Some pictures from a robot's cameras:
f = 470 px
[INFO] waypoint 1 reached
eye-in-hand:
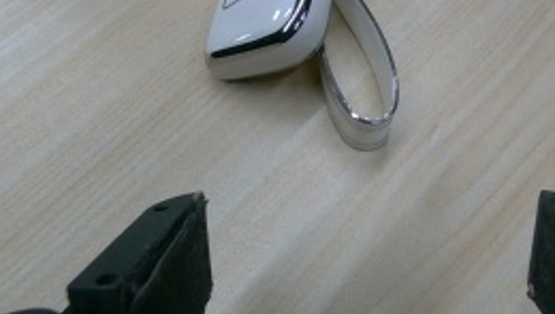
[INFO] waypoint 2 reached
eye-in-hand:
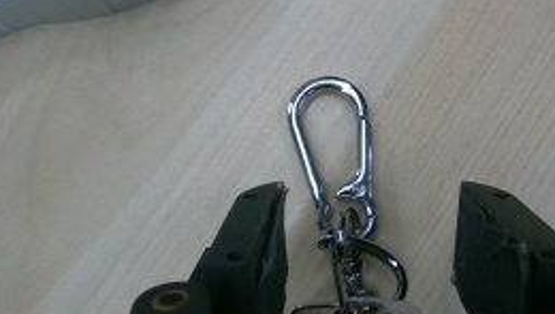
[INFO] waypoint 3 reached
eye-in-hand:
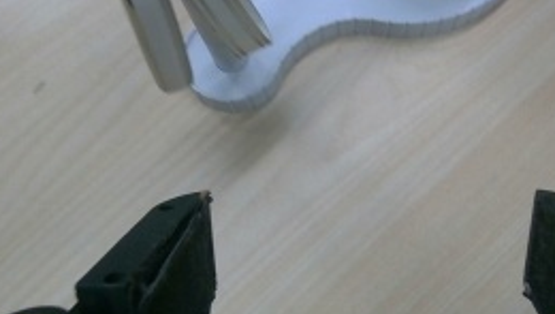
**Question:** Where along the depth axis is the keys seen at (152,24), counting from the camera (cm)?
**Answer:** 17.3 centimeters

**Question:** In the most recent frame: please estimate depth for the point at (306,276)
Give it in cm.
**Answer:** 24.6 centimeters

